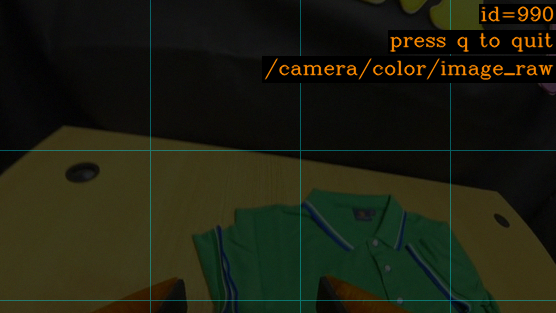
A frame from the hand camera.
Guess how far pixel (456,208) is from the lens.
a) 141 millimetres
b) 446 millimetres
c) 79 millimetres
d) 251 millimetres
b
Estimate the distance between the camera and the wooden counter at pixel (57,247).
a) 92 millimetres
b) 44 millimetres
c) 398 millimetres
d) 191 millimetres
d
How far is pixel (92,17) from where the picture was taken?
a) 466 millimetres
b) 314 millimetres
b
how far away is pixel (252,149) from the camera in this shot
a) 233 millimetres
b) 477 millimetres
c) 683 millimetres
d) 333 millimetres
b
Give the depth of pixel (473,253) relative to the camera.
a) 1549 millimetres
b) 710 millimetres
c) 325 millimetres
c
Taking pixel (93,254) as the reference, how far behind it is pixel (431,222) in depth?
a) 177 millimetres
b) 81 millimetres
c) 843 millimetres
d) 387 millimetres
a
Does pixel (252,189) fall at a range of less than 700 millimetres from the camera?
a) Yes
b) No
a
